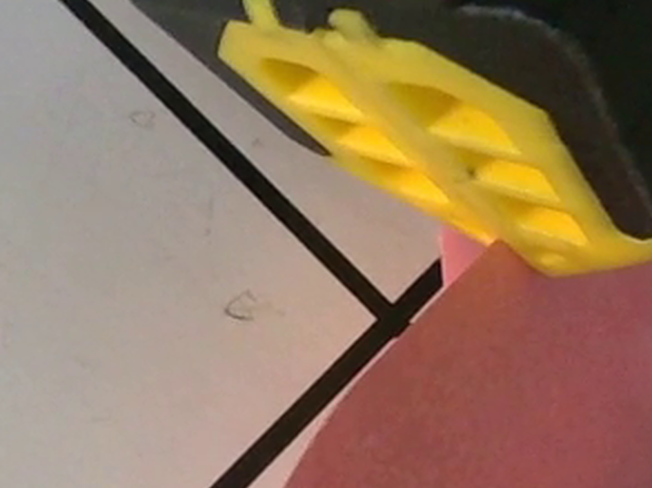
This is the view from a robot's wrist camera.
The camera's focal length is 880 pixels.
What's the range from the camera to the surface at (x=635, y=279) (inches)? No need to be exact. 6 inches
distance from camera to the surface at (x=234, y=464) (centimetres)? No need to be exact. 13 centimetres
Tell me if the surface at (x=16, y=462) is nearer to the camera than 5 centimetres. no
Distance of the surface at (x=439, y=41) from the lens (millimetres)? 69 millimetres
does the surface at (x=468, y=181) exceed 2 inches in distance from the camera yes
